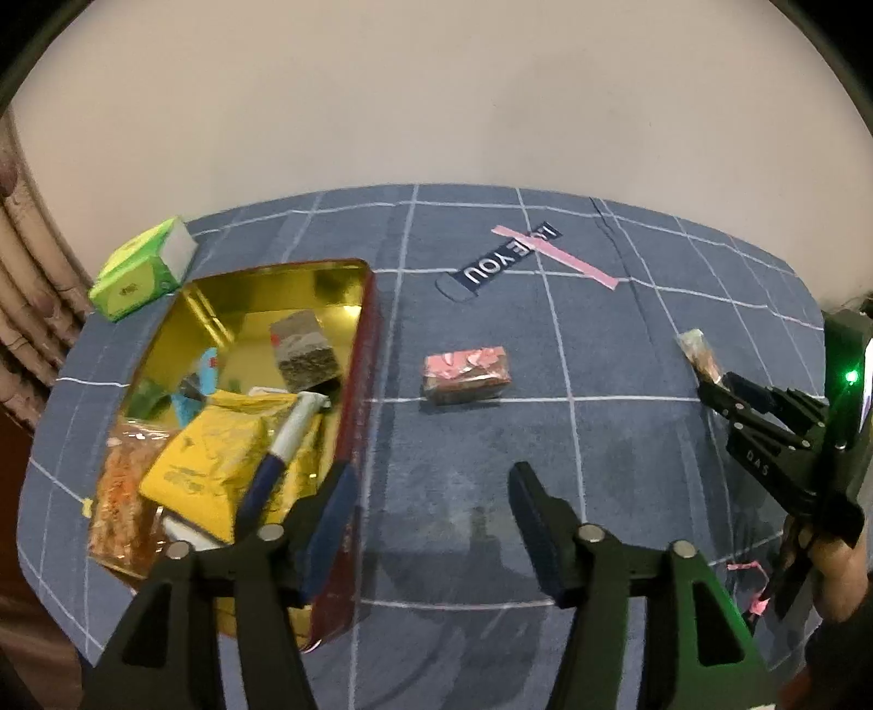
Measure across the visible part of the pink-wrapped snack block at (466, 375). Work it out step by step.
Physical size ≈ 4.8 cm
Opposite edges: (423, 382), (508, 370)
Size in pixels = √((508 − 423)² + (382 − 370)²) = 86 px
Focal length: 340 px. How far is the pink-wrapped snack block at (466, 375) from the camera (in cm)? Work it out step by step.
Distance = focal length × physical size ÷ size in pixels = 340 × 4.8 ÷ 86 = 19.0 cm
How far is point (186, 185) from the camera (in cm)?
35.2
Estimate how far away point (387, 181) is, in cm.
37.5
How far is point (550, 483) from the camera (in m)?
0.18
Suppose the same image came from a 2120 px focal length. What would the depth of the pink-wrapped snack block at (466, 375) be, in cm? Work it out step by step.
Distance = focal length × physical size ÷ size in pixels = 2120 × 4.8 ÷ 86 = 118.3 cm
